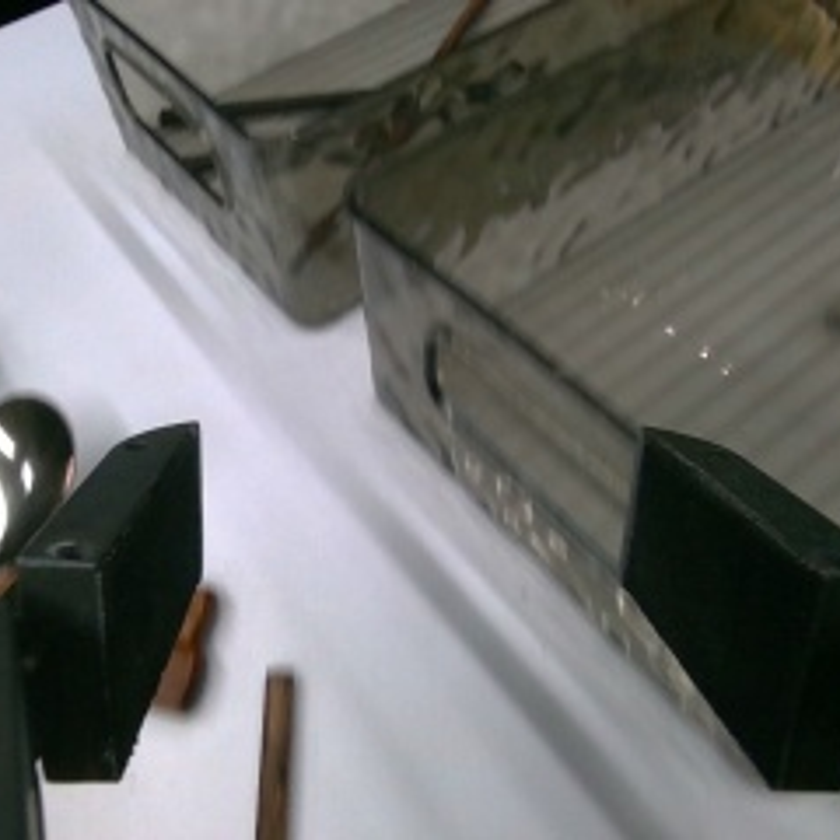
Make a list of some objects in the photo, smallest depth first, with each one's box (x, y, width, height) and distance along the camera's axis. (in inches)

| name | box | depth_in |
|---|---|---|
| brown wooden stick | [256, 672, 38, 168] | 7.3 |
| clear plastic bin | [74, 0, 591, 326] | 12.9 |

